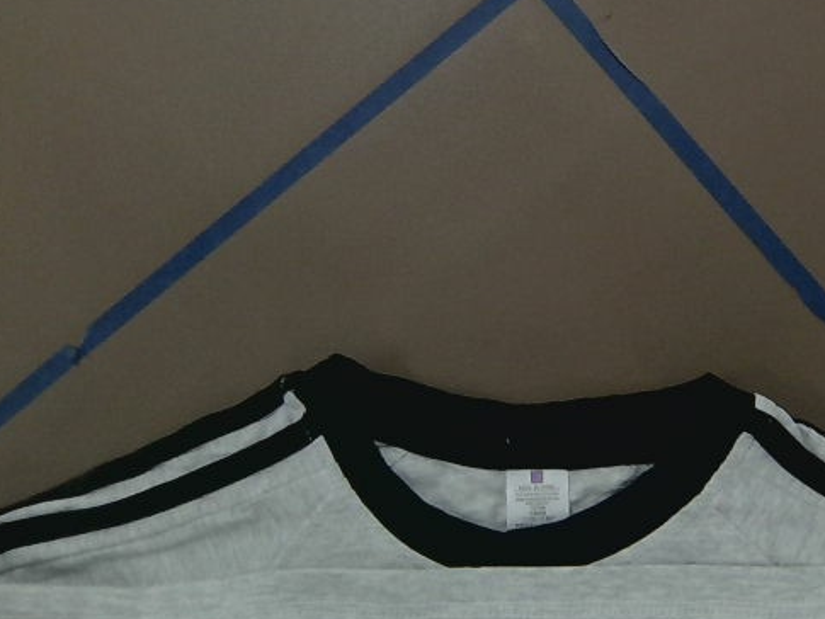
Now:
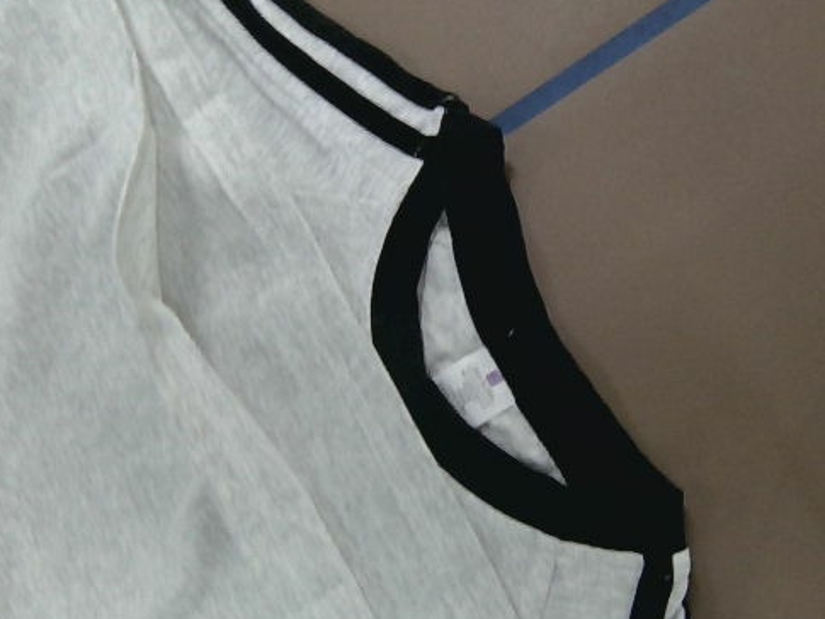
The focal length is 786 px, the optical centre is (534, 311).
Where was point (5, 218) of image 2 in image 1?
out of view
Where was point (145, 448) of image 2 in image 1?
out of view
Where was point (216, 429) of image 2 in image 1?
out of view
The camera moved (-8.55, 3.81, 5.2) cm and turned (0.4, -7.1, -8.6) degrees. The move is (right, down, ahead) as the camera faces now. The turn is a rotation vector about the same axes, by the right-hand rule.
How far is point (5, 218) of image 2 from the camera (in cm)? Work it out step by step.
Same point in image 1: out of view, so can't triangulate
Depth ~ 34.8 cm
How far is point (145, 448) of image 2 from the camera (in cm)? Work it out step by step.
Same point in image 1: out of view, so can't triangulate
Depth ~ 32.0 cm
